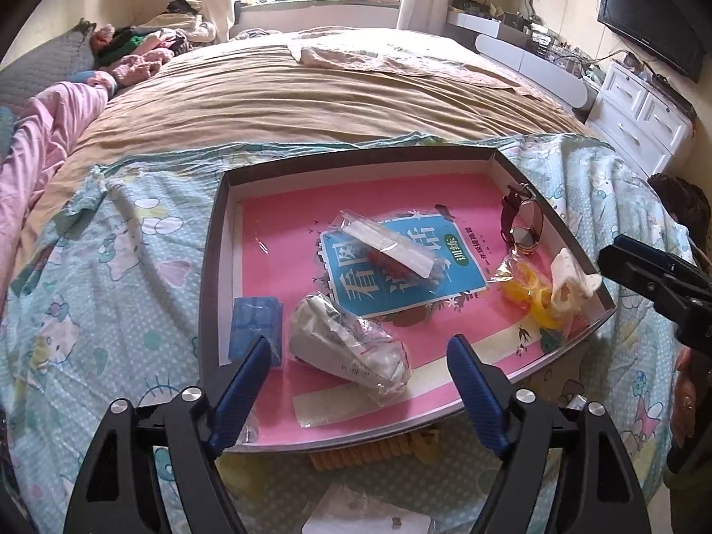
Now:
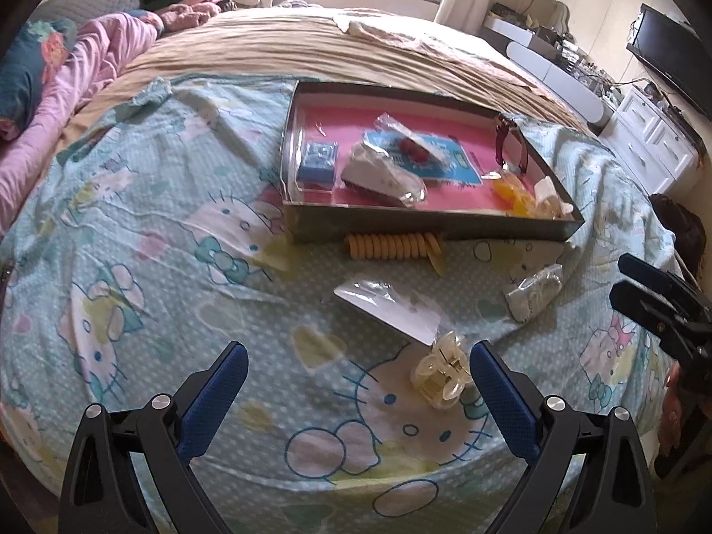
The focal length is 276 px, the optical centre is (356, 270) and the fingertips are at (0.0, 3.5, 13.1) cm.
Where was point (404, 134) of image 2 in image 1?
[373, 244]
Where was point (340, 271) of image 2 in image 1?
[309, 483]
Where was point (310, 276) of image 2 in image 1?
[276, 497]
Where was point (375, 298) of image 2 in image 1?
[349, 530]
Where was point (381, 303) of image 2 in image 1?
out of view
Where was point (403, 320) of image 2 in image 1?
out of view
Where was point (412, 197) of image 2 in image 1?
[386, 385]
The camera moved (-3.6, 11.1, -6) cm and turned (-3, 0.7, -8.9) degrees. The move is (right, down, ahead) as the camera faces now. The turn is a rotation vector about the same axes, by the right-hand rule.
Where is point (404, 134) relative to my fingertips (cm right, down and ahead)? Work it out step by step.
Same point in image 1: (373, 244)
Lens distortion: too large to triangulate
Depth ≈ 25.1 cm
Right of the camera ≈ 4.8 cm
Down from the camera ≈ -13.7 cm
Offset = (right, down, depth) − fingertips = (4.8, -13.7, 25.1) − (0.0, 3.5, 13.1) = (4.8, -17.2, 12.0) cm
If I closed now, would that point be between the fingertips? no
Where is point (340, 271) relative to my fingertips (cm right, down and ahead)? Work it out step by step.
Same point in image 1: (309, 483)
Lens distortion: too large to triangulate
Depth ≈ 18.6 cm
Right of the camera = (x − centre x) × depth / focal length = (340 − 356) × 18.6 / 276 = -1.1 cm
Down from the camera = (y − centre y) × depth / focal length = (271 − 270) × 18.6 / 276 = 0.1 cm
Offset = (right, down, depth) − fingertips = (-1.1, 0.1, 18.6) − (0.0, 3.5, 13.1) = (-1.1, -3.4, 5.5) cm
If I closed now, would that point be between the fingertips? no
